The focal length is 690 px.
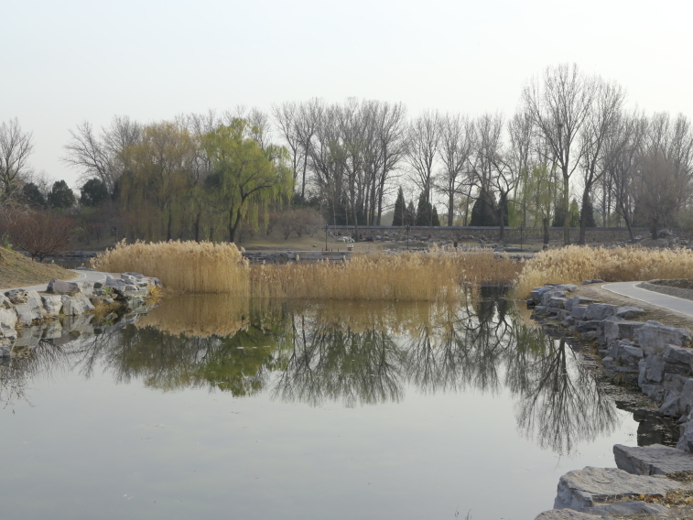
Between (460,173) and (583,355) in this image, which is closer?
(583,355)

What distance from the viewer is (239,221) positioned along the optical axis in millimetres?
42795

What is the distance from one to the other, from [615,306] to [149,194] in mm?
35251

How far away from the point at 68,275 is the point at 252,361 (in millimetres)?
11269

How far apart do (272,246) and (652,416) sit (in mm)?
37314

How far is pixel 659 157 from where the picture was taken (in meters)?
47.4

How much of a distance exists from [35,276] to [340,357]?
32.7ft

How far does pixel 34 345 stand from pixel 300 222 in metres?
37.0

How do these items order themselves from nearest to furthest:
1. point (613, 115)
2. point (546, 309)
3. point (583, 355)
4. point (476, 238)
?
1. point (583, 355)
2. point (546, 309)
3. point (613, 115)
4. point (476, 238)

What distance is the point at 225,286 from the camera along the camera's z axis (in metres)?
19.6

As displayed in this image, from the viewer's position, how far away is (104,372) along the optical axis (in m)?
9.52

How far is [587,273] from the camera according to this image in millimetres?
19883

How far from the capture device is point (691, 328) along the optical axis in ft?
30.1

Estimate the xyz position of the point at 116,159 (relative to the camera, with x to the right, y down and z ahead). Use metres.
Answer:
(-14.32, -6.25, 44.68)

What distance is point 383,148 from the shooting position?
56332 mm

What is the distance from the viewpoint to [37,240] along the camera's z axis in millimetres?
23215

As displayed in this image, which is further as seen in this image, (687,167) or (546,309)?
(687,167)

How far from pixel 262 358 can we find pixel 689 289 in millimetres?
9157

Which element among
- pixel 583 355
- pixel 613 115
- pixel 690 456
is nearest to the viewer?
pixel 690 456

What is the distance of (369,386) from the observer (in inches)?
342

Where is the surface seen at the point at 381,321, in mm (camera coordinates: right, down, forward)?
(723, 1280, 14305)

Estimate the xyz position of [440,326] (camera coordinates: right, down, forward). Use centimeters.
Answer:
(193, 136, 1403)

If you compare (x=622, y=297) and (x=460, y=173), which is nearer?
(x=622, y=297)
